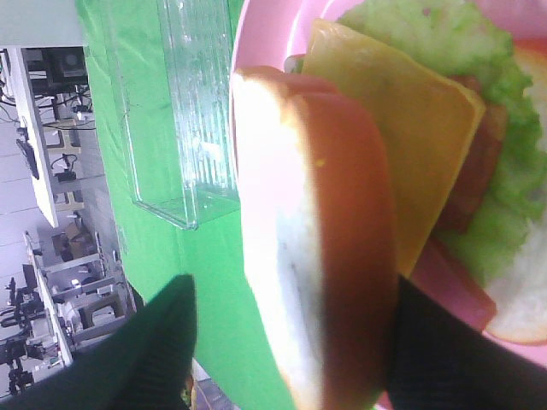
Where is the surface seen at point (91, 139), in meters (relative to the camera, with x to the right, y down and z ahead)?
(-1.497, -0.414, 3.554)

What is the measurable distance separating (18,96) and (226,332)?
200.2 cm

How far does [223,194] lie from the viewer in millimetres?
306

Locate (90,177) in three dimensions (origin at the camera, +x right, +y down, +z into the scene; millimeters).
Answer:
(-912, -62, 2145)

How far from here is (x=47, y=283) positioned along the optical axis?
3794 millimetres

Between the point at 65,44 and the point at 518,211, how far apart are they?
0.701m

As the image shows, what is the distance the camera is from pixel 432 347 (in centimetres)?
7.9

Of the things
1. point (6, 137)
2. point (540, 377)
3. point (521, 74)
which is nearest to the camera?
point (540, 377)

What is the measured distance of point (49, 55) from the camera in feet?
8.358

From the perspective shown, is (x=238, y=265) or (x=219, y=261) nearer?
(x=238, y=265)

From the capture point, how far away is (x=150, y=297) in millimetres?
606

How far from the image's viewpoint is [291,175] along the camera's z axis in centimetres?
10.1

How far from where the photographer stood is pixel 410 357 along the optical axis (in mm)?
82

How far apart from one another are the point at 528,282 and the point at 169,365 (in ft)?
0.352

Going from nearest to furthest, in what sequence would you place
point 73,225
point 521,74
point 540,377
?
point 540,377 → point 521,74 → point 73,225

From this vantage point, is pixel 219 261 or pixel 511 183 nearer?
pixel 511 183

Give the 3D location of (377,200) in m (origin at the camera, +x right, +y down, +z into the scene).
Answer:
(0.023, 0.002, 0.094)

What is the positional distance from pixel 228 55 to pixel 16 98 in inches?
83.10

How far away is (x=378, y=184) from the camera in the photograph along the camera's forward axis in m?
0.095

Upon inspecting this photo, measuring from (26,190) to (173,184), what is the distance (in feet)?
16.635

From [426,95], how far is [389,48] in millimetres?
23

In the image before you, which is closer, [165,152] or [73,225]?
[165,152]

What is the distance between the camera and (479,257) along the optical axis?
13.7cm
